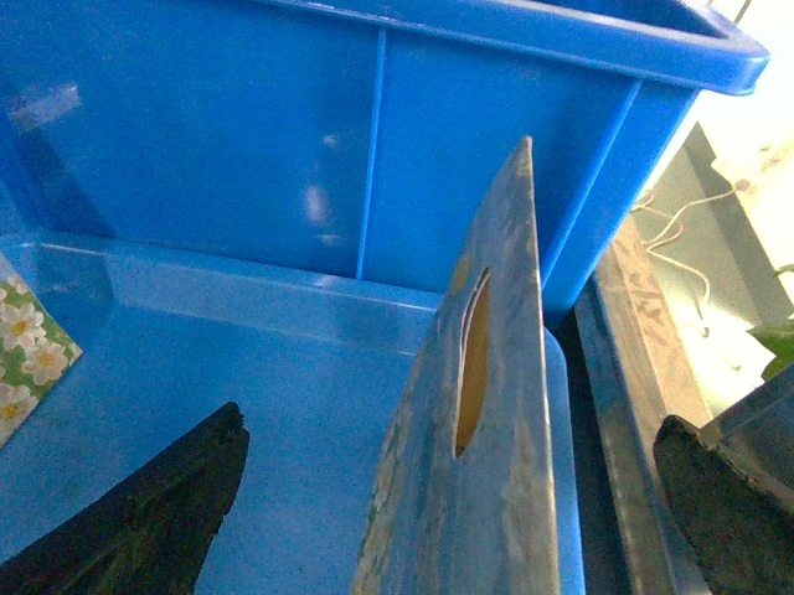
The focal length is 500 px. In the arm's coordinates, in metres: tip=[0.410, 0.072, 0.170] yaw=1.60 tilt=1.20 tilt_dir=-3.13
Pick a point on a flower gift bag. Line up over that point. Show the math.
Flower gift bag: at (464, 460)
Where the gripper would land: (447, 436)
Offset right in the picture ~ 0.002 m
Offset up in the picture ~ -0.010 m
Picture right, in the arm's axes = (cos(yaw), sin(yaw)) = (cos(1.60), sin(1.60)) = (-0.029, 1.000)
Picture up, in the arm's axes = (-sin(yaw), cos(yaw)) = (-1.000, -0.029)
Move = offset right * picture right + offset up * picture up = 0.002 * (-0.029, 1.000) + (-0.010) * (-1.000, -0.029) = (0.010, 0.002) m
Goal = tip + move = (0.410, 0.072) + (0.010, 0.002) = (0.420, 0.074) m
Length of the move = sqrt(0.010**2 + 0.002**2) = 0.010 m
Already lined up (within 0.02 m)? 0.010 < 0.02, so yes
